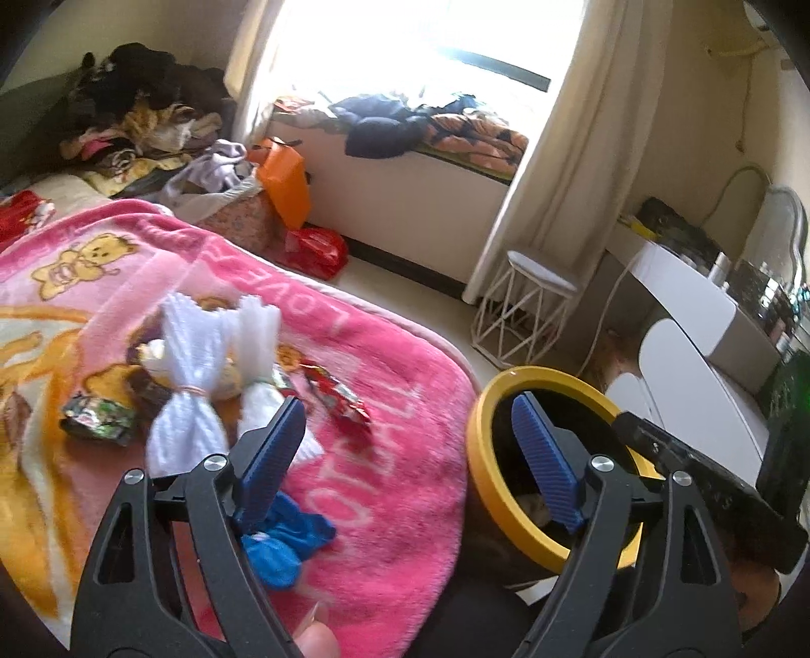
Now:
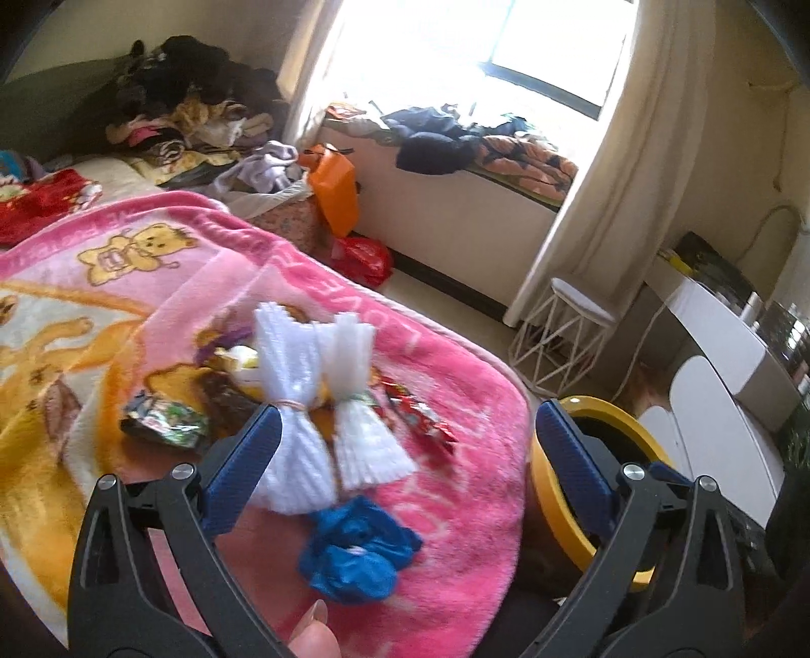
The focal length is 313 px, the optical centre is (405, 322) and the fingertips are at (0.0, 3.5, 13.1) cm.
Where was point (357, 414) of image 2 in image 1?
[260, 397]
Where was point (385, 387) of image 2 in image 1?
[305, 370]
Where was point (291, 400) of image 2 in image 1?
[192, 386]
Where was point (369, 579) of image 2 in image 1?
[268, 566]
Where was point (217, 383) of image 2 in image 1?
[142, 378]
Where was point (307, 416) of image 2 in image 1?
[208, 401]
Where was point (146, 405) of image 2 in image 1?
[81, 404]
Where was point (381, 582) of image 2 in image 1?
[282, 570]
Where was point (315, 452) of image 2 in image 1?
[210, 435]
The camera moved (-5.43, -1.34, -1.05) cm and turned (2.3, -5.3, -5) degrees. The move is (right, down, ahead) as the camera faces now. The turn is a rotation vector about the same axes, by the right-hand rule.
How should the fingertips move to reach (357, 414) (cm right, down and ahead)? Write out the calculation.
Match in image 1: (260, 397)
Lens distortion: too large to triangulate
Depth ≈ 21.9 cm
Right of the camera ≈ -3.4 cm
Down from the camera ≈ 6.7 cm
From the fingertips = (right, down, depth) - fingertips = (-3.4, 6.7, 21.9) - (0.0, 3.5, 13.1) = (-3.4, 3.2, 8.8) cm
Would the fingertips close on that exact spot? no
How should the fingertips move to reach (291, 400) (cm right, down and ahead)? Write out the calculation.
Match in image 1: (192, 386)
Lens distortion: too large to triangulate
Depth ≈ 19.1 cm
Right of the camera ≈ -7.4 cm
Down from the camera ≈ 5.1 cm
From the fingertips = (right, down, depth) - fingertips = (-7.4, 5.1, 19.1) - (0.0, 3.5, 13.1) = (-7.4, 1.6, 6.0) cm
Would the fingertips close on that exact spot? no
